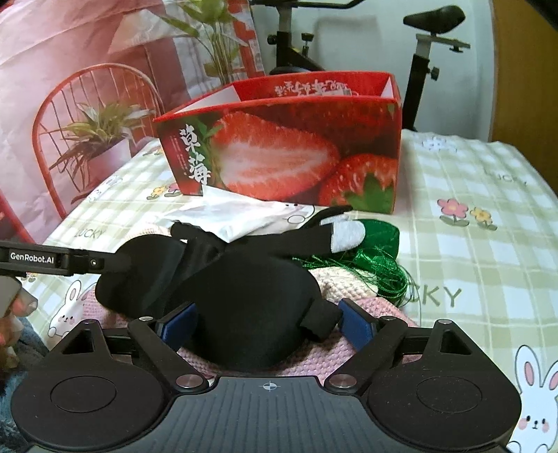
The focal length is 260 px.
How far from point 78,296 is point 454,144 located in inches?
26.62

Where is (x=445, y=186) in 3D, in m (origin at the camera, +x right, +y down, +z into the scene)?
(0.240, -0.078, 0.288)

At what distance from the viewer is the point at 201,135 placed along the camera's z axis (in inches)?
11.68

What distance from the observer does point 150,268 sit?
0.22 meters

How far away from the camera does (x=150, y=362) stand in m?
0.06

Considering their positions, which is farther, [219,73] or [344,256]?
[219,73]

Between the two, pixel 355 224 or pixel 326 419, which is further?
pixel 355 224

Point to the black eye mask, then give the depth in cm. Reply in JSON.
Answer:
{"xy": [244, 296], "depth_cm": 14.7}

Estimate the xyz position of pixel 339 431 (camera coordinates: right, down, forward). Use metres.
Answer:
(0.014, 0.037, 0.040)

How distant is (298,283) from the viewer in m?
0.15

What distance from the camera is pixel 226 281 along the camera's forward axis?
0.16 meters

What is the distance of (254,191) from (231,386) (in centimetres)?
29.3

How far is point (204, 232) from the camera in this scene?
250mm

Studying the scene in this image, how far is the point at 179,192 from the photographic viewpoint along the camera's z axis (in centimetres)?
40.8

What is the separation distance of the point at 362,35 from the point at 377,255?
1.30m

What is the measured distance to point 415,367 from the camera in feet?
0.18

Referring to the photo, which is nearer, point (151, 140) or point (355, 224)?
point (355, 224)

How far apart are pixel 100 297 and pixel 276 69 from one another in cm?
118.8
